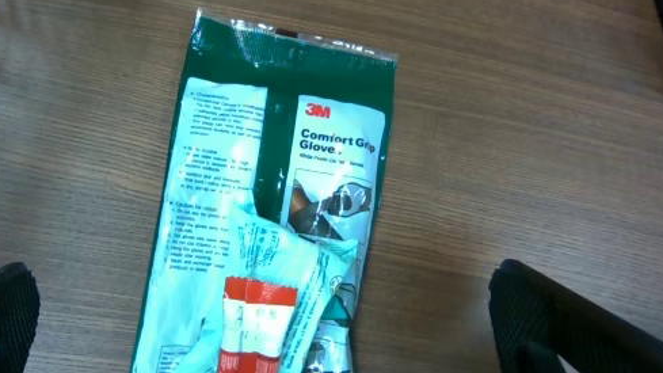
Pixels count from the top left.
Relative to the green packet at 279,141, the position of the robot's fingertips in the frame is lower.
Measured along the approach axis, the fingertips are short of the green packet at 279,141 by 17.0 centimeters.
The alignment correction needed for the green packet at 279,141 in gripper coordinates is 0.5 centimeters to the right and 5.3 centimeters down.
